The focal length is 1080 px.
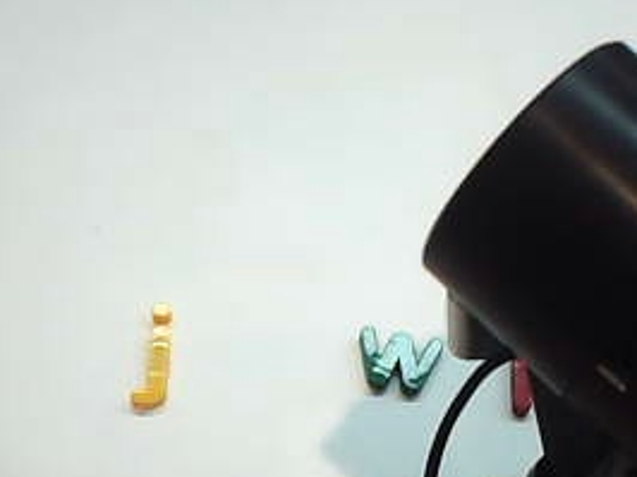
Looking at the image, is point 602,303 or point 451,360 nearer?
point 602,303

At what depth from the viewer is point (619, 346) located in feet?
0.605

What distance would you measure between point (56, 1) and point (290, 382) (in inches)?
8.23

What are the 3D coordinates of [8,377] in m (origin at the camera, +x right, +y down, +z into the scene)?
(-0.113, 0.052, 0.414)

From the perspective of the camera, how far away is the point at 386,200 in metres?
0.460

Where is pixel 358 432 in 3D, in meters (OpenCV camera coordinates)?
(0.015, 0.073, 0.406)

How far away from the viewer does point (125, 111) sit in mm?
478

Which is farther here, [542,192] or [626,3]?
[626,3]

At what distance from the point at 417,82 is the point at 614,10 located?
10.8cm

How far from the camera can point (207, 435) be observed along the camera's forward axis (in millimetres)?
404

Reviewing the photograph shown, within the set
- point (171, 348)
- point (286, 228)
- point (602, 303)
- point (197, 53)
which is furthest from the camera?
point (197, 53)

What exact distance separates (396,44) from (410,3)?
25 mm

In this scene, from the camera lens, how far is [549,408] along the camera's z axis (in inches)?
11.56

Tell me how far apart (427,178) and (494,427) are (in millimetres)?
116

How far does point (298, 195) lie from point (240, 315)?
6.0 centimetres

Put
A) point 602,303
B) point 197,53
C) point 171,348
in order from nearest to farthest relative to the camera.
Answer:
point 602,303 < point 171,348 < point 197,53

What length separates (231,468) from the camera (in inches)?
15.66

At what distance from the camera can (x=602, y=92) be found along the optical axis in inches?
7.40

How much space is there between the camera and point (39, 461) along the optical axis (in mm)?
398

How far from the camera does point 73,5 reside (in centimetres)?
50.5

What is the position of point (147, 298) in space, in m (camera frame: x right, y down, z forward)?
(-0.066, 0.024, 0.433)

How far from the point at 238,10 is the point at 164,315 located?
157 mm
